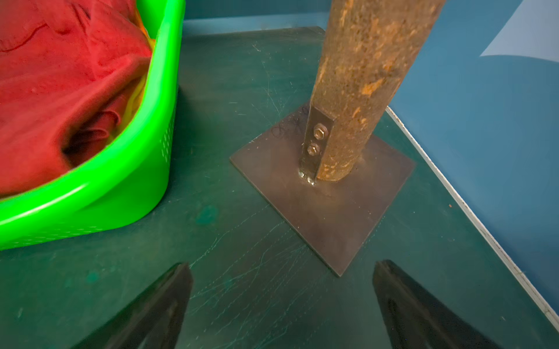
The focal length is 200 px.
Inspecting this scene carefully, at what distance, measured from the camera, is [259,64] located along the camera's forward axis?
316mm

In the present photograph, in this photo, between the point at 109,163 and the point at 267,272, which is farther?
the point at 267,272

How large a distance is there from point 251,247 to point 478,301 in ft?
0.621

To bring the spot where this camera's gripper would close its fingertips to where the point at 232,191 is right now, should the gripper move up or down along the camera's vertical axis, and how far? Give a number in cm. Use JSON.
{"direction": "up", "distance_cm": 3.1}

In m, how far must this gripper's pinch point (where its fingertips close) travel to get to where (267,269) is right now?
0.070

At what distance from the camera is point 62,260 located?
15.2 cm

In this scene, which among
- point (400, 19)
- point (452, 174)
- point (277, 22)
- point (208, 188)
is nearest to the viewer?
point (400, 19)

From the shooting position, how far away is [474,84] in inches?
9.19

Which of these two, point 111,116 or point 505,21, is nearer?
point 111,116

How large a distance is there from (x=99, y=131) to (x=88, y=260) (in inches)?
3.79

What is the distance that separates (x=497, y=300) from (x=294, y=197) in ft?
0.598

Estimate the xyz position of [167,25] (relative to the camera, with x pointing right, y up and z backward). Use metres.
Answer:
(-0.089, 0.108, -0.157)

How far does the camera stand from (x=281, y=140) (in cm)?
23.1

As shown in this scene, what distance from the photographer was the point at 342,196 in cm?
19.8

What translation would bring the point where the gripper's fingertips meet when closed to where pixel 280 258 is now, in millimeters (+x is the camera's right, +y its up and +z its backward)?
(1, -19, -69)

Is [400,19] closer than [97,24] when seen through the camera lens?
Yes

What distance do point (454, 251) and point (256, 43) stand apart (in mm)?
387

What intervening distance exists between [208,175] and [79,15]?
21.9 centimetres

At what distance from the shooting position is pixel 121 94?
158 millimetres

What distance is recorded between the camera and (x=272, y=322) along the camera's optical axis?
14.1cm

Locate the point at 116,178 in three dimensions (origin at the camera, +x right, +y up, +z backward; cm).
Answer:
(-8.2, -0.4, -9.9)

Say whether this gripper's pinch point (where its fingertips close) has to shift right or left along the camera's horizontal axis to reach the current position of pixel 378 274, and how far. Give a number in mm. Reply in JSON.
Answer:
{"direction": "right", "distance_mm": 51}

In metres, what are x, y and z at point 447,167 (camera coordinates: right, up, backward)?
(0.238, 0.004, -0.273)

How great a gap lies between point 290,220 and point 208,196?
8.1cm

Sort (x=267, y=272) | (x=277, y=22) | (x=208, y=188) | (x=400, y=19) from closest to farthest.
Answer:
(x=400, y=19)
(x=267, y=272)
(x=208, y=188)
(x=277, y=22)

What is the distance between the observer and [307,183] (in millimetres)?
203

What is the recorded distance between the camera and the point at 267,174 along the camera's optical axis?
20.5 centimetres
